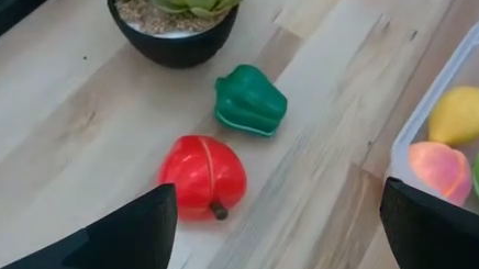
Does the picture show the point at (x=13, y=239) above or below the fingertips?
Below
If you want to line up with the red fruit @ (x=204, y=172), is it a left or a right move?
Left
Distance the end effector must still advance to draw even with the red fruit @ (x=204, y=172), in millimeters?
105 mm
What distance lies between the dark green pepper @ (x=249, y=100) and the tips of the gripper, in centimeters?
15.7 cm
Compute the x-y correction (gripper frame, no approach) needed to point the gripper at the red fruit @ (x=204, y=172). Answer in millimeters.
35 mm to the left, 43 mm down
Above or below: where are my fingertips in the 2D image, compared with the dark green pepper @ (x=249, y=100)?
Below
